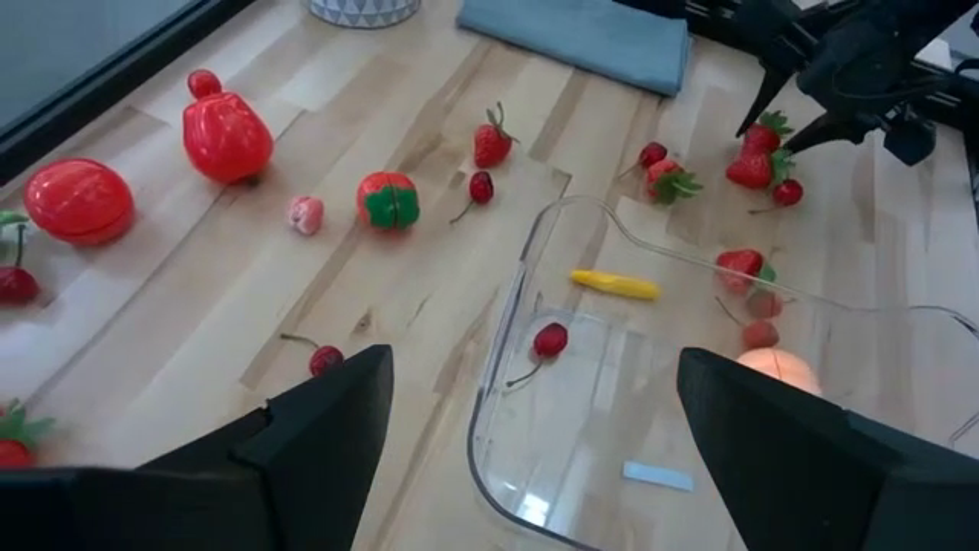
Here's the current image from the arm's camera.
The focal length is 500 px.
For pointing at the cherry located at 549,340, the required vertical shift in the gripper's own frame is down.
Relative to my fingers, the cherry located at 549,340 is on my right.
